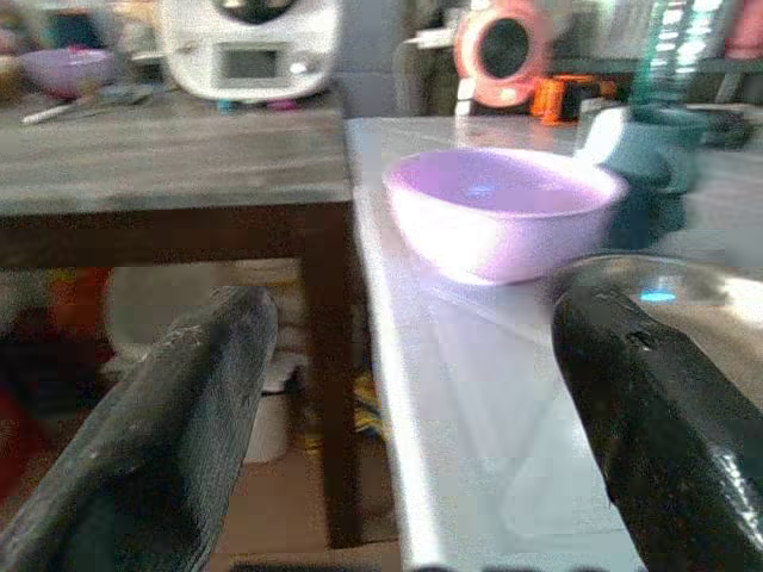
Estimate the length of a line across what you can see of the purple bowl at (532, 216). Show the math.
True size ≈ 12.5 cm
Endpoints: (395, 216), (610, 216)
Size in the image = 610 − 395 = 215 px
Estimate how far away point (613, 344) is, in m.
0.076
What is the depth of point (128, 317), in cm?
97.4
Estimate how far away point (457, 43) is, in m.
0.738
